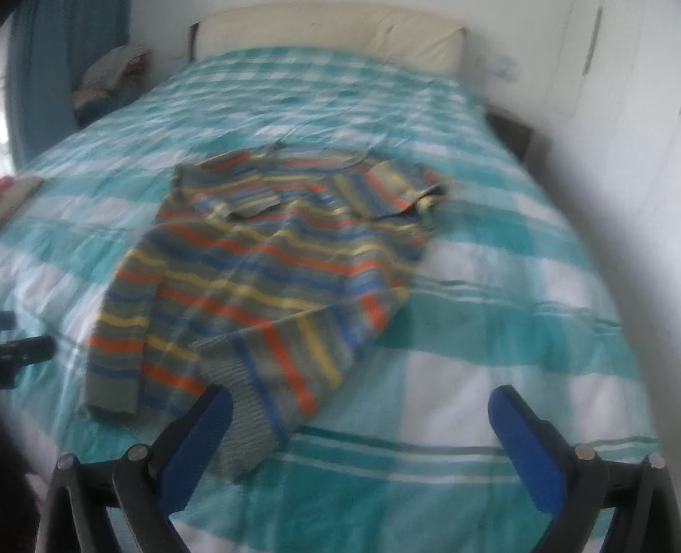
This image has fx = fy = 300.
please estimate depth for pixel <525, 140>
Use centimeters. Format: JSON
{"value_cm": 133.5}
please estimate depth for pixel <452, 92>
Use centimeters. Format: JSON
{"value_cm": 119.1}
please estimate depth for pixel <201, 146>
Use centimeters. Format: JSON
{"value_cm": 53.6}
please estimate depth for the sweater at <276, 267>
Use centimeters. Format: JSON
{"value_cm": 29.0}
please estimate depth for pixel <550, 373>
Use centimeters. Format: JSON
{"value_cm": 21.8}
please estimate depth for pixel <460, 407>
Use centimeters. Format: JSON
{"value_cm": 20.0}
